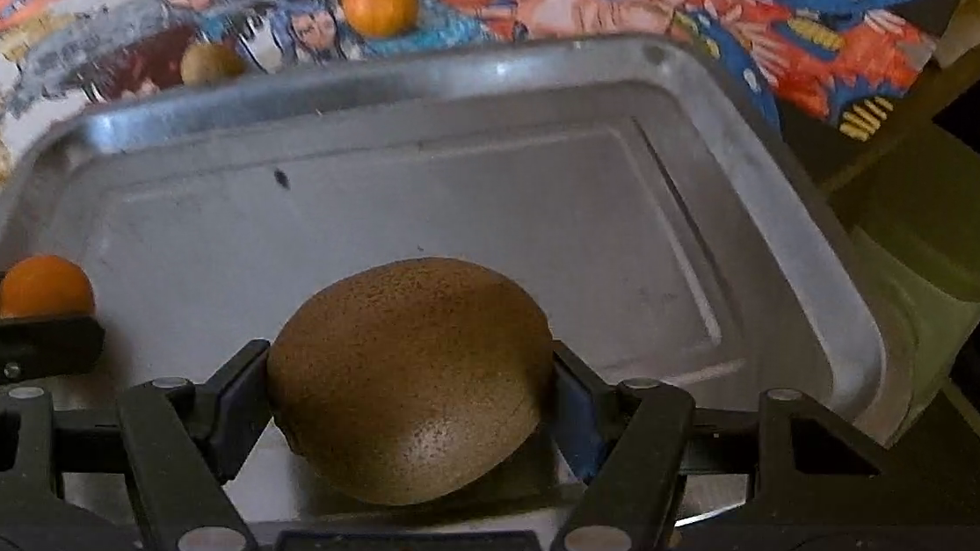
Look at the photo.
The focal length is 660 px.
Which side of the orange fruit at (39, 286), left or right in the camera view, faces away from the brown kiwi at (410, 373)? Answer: left
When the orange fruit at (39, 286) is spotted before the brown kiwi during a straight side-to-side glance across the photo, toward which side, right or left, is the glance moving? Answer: right
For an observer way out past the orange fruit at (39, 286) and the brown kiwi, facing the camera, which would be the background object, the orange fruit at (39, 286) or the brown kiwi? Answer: the brown kiwi
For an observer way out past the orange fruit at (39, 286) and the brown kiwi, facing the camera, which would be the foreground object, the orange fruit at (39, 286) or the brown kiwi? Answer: the orange fruit
